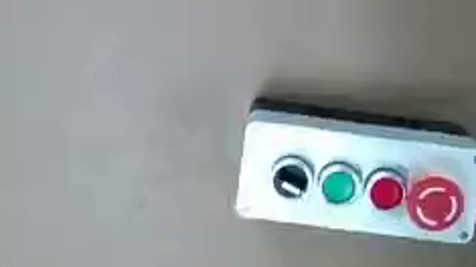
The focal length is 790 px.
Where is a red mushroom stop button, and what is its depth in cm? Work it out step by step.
Pixel: (434, 203)
Endpoints: (435, 176), (435, 231)
Size in the image = 231 - 176 = 55 px
Physical size ≈ 3.7 cm
Depth = focal length × physical size / size in the image = 790 × 3.7 / 55 = 53.1 cm
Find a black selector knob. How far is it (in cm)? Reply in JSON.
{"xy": [290, 172], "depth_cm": 54.2}
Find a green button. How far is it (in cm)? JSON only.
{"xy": [339, 187], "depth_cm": 54.2}
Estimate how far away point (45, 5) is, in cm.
59.6
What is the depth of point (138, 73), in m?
0.606
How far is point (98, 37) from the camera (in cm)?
60.1
